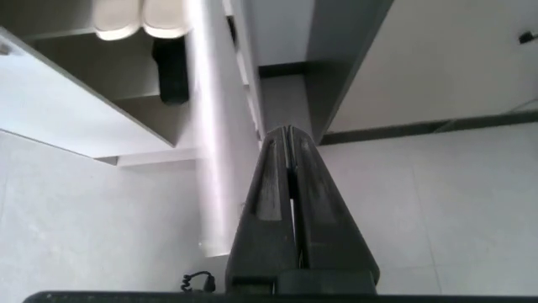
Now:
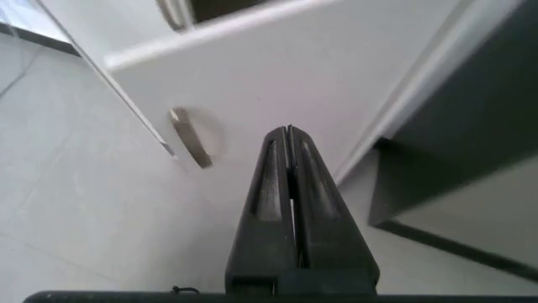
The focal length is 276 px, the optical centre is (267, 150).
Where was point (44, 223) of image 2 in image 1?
[24, 279]
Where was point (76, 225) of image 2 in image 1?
[56, 267]
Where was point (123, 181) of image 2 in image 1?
[80, 208]
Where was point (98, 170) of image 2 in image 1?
[51, 209]
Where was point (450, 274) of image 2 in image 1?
[397, 157]
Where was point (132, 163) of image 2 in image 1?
[81, 188]
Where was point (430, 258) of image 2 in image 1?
[377, 151]
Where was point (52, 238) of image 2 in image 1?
[39, 288]
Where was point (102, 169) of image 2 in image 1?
[54, 206]
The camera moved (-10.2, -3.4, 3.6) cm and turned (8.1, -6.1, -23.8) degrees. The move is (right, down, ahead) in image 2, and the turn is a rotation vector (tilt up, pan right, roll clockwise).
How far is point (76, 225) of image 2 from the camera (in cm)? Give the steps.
Match in image 1: (56, 267)
Lens distortion: small
Corrected for the turn = (56, 267) rotated by (-8.1, 6.1, 23.8) degrees = (55, 214)
Parallax in x = 55 - 76 = -21 px
Pixels from centre = 55 - 267 = -212 px
Depth = (focal length * move right - pixels from centre * move ahead) / parallax = (276 * (-10.2) - (-212) * 3.6) / (-21) = (-2815.2 - (-763.2)) / (-21) = -2052 / (-21) = 97.7 cm
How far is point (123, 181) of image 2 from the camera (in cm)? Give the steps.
Match in image 1: (80, 208)
Lens distortion: small
Corrected for the turn = (80, 208) rotated by (-8.1, 6.1, 23.8) degrees = (102, 171)
Parallax in x = 102 - 123 = -21 px
Pixels from centre = 102 - 267 = -165 px
Depth = (focal length * move right - pixels from centre * move ahead) / parallax = (276 * (-10.2) - (-165) * 3.6) / (-21) = (-2815.2 - (-594)) / (-21) = -2221.2 / (-21) = 105.8 cm
